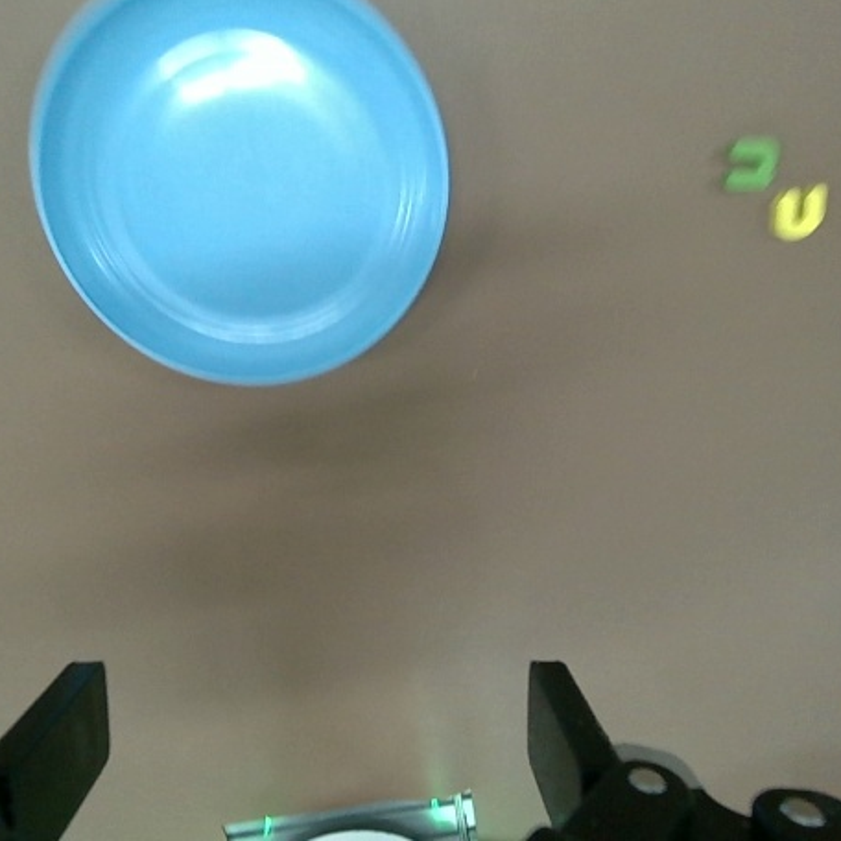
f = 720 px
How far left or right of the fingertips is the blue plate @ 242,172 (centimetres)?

I need to move sideways to line up with the blue plate @ 242,172, and the move is 5.2 centimetres to the left.

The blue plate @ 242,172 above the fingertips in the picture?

Yes.

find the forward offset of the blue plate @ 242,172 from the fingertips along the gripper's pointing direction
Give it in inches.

The fingertips would draw level with the blue plate @ 242,172 after a forward move of 8.2 inches.

